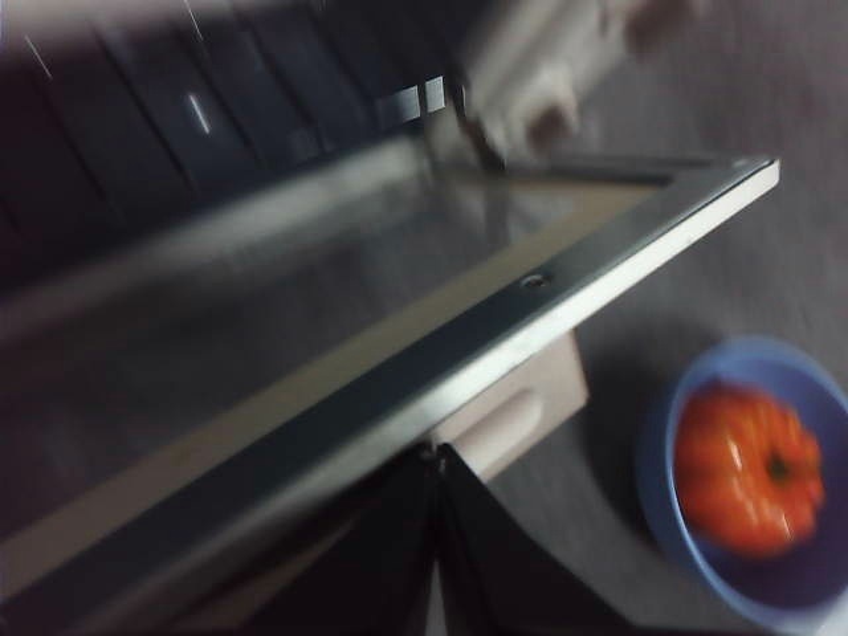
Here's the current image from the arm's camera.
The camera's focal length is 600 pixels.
### For a student exercise: find the displacement, in the gripper frame, from the fingertips to the blue bowl located at (787, 592).
17.3 cm right / 16.0 cm down / 12.6 cm forward

### how far is the orange pumpkin located at (746, 456) off the gripper centerline, left or right?
14.5 cm right

